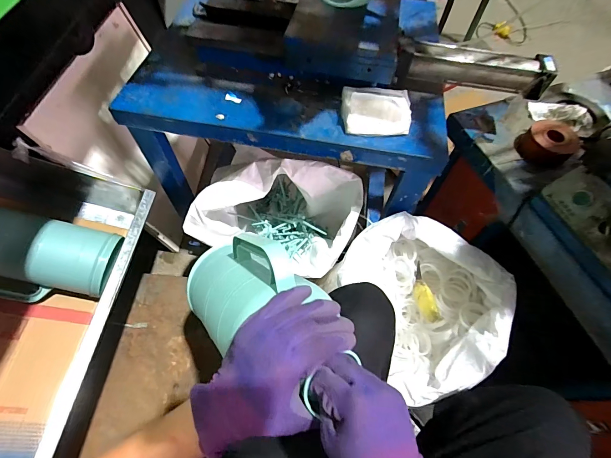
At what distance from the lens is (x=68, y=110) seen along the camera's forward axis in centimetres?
77.0

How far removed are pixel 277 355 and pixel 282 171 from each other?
50.3cm

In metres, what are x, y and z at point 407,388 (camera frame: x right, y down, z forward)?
(0.178, 0.277, 0.544)

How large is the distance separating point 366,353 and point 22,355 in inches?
30.05

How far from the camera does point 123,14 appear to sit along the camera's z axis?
98.1 centimetres

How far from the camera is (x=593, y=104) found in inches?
30.99

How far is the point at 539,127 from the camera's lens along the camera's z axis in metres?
0.661

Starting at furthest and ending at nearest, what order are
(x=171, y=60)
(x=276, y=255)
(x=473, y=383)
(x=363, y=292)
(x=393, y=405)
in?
(x=171, y=60) > (x=473, y=383) > (x=363, y=292) > (x=276, y=255) > (x=393, y=405)

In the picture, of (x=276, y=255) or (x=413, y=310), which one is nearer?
(x=276, y=255)

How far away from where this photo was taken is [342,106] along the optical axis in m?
0.601

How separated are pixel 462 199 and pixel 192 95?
26.40 inches

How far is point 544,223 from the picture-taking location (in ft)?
1.965

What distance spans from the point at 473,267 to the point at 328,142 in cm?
42.4

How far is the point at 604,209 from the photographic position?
51.8 centimetres

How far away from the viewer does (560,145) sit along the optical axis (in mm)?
650

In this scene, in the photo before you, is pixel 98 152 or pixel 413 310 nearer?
pixel 413 310

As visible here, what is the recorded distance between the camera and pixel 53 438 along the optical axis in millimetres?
546

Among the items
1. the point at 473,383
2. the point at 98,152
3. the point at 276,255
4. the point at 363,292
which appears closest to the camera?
the point at 276,255

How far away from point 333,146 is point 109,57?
778 millimetres

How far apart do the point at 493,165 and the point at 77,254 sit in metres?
0.936

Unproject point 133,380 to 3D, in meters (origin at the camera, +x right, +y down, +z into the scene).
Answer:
(-0.464, 0.409, 0.843)

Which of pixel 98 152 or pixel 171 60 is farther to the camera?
pixel 98 152

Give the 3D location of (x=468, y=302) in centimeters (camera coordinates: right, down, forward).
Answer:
(36.8, 16.6, 70.7)
